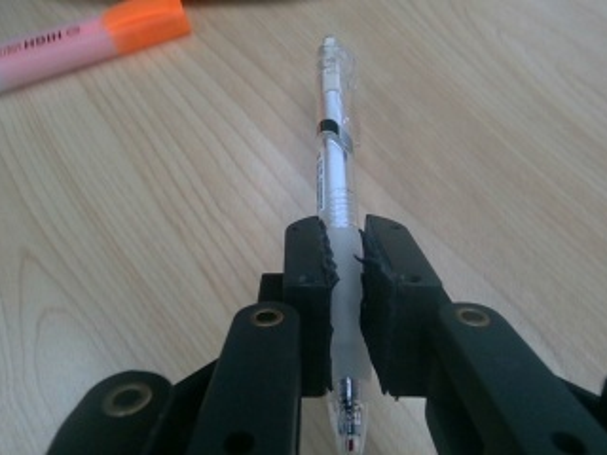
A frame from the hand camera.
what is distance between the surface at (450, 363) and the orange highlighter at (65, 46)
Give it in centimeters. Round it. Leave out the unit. 23
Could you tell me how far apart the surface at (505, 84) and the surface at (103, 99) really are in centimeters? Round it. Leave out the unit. 19
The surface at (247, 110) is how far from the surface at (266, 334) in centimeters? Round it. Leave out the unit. 14
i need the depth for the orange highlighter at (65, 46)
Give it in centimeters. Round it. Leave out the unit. 20
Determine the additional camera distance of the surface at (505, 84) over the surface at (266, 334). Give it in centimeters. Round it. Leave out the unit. 12
